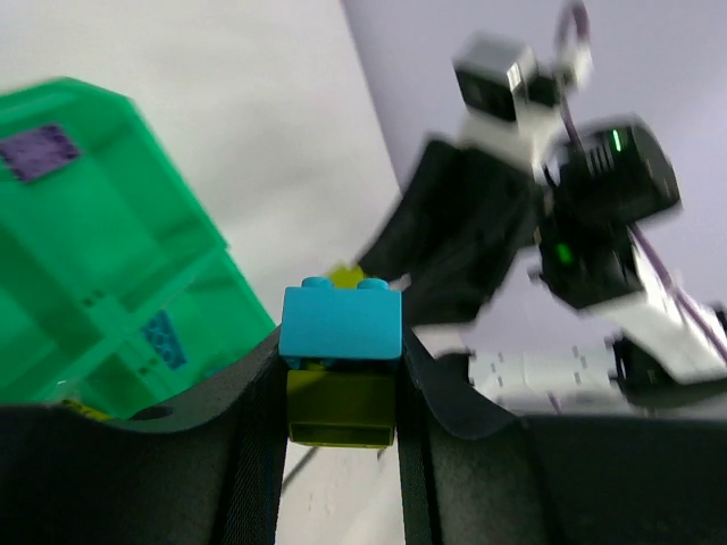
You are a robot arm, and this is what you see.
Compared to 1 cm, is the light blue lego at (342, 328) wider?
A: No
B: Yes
B
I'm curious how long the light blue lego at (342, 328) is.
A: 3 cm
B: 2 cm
A
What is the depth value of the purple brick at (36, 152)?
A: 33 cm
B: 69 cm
A
